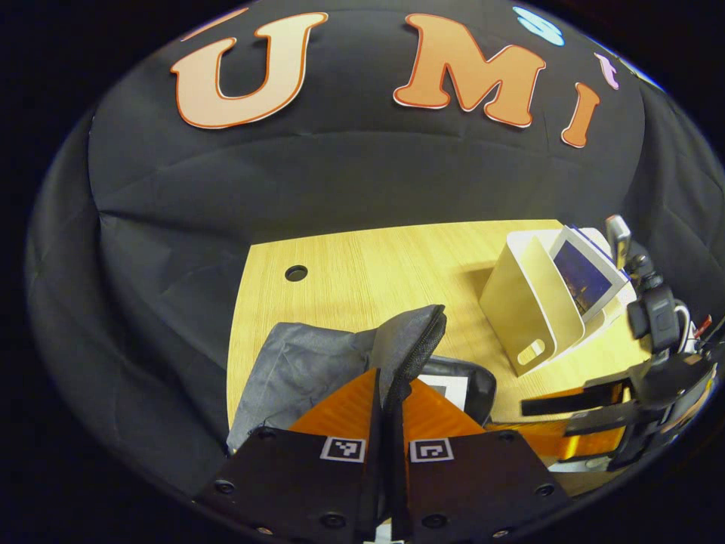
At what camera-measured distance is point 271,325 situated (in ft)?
1.58

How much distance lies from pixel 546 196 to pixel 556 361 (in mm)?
627

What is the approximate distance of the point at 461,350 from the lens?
42.3cm

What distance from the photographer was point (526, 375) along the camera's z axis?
35.8 cm

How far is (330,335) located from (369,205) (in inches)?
15.38

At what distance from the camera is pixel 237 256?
677mm

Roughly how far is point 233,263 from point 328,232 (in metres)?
0.33

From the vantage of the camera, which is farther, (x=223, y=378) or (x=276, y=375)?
(x=223, y=378)

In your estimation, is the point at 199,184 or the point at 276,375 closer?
the point at 276,375

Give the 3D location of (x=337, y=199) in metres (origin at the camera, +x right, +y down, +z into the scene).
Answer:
(-0.065, -0.207, 0.587)

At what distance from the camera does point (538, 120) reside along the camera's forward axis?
389 mm

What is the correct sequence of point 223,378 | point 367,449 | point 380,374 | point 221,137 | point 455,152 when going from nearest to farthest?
1. point 367,449
2. point 380,374
3. point 221,137
4. point 455,152
5. point 223,378

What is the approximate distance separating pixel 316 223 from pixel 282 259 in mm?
143

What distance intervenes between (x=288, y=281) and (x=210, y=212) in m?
0.30

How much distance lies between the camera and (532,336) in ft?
1.05

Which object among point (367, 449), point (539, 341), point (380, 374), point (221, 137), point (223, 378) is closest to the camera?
point (367, 449)

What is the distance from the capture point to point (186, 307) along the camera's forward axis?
2.221 feet

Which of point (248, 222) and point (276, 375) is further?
point (248, 222)

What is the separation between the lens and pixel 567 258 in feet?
1.15

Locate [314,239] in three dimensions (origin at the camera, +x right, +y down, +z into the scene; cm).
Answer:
(-14.0, -10.6, 68.7)

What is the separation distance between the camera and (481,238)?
0.68m

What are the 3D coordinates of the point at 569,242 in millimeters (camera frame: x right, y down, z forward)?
(394, -70, 335)

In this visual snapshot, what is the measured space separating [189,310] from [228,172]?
1.819ft
